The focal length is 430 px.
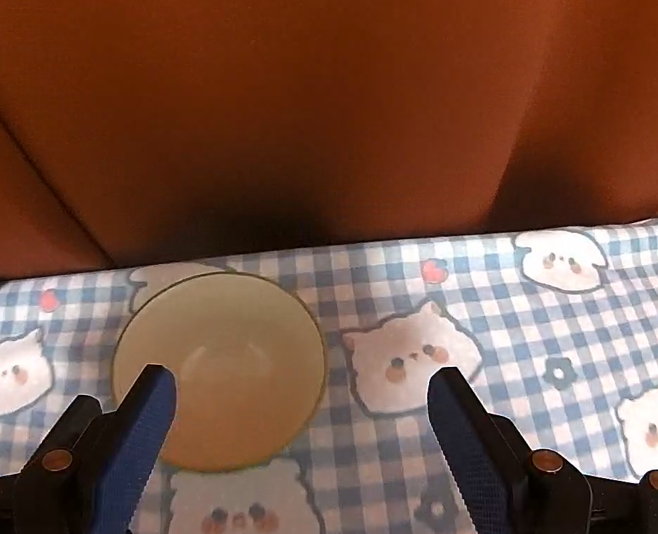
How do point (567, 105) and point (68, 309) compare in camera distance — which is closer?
point (567, 105)

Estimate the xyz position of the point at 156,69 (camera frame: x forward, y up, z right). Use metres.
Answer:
(0.205, 0.109, -0.093)

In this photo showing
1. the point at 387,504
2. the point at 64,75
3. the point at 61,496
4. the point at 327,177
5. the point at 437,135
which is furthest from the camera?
the point at 327,177

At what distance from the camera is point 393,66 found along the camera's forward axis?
22.8cm

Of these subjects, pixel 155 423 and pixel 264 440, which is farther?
pixel 264 440

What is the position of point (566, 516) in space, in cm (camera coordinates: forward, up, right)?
(6.1, -4.6, 4.4)

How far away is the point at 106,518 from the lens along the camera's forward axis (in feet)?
0.214

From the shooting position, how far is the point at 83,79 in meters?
0.197

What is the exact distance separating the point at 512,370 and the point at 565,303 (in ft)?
0.287

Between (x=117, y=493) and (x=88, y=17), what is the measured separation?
21.4 centimetres

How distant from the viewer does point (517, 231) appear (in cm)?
37.8

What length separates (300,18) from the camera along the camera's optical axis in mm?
195

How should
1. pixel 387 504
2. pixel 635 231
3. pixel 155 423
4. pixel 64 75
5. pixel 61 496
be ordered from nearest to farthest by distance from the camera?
pixel 61 496 < pixel 155 423 < pixel 64 75 < pixel 387 504 < pixel 635 231

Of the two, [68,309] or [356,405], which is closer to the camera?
[356,405]

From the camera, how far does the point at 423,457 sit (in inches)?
10.21

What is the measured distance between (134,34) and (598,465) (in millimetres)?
405

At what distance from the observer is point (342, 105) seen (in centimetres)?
24.8

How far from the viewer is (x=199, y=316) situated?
261 mm

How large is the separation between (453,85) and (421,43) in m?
0.040

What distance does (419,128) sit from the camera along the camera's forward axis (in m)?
0.272

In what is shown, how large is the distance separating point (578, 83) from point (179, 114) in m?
0.265

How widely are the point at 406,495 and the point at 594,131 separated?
0.982 ft

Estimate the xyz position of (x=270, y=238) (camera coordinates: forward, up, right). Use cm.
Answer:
(35.1, 2.3, -4.8)
